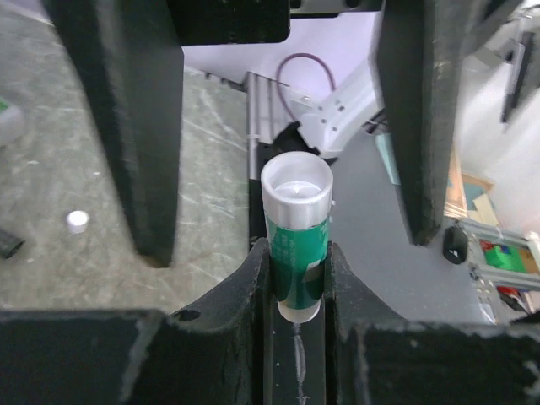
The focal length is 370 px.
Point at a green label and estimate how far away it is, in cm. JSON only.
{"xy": [298, 246], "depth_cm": 10.5}
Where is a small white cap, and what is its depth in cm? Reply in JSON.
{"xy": [77, 218], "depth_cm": 41.7}
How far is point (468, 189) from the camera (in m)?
1.490
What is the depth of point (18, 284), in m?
0.373
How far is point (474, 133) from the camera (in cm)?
132.4
